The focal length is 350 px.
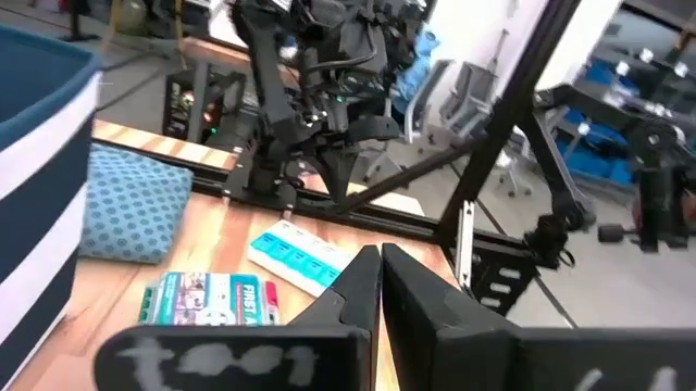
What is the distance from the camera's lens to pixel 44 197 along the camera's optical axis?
21.3cm

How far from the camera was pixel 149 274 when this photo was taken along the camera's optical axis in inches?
16.70

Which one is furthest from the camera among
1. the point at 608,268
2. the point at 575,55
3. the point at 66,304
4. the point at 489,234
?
the point at 575,55

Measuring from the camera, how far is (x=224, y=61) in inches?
69.26

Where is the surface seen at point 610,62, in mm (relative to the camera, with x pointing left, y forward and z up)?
(-3138, 4199, 1647)

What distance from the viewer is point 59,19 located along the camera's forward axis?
410.1cm

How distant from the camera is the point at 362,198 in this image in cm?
65.0

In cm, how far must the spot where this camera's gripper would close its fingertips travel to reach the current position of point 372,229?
56.6

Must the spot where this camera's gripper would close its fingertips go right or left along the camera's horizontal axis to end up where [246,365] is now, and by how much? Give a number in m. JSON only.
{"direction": "left", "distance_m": 0.021}

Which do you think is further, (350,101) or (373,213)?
(373,213)

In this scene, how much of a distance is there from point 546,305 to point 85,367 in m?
2.559

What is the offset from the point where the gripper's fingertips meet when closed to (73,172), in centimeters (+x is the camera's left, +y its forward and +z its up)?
(20.7, 13.8, 3.8)

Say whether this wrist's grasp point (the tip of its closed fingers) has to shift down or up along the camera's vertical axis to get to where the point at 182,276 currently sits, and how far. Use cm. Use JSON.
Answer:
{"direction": "down", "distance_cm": 6.4}

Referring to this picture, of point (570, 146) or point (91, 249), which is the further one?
point (570, 146)

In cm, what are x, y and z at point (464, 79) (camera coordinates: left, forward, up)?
(-144.3, 441.9, 150.1)

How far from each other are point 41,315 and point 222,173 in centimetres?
39.8

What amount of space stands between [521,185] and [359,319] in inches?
177.06

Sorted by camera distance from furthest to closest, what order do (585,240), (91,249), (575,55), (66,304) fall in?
1. (575,55)
2. (585,240)
3. (91,249)
4. (66,304)

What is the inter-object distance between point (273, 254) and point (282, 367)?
459 mm

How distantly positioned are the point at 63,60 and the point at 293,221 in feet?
1.336

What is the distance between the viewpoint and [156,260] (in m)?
0.431

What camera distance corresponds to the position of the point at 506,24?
4419 millimetres

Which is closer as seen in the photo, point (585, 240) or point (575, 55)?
point (585, 240)

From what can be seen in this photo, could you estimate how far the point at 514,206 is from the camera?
373.6 cm

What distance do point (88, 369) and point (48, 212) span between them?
0.566ft

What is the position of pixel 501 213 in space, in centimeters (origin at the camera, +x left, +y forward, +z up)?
(-150.0, 347.7, -14.4)

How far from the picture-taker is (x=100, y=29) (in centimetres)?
432.7
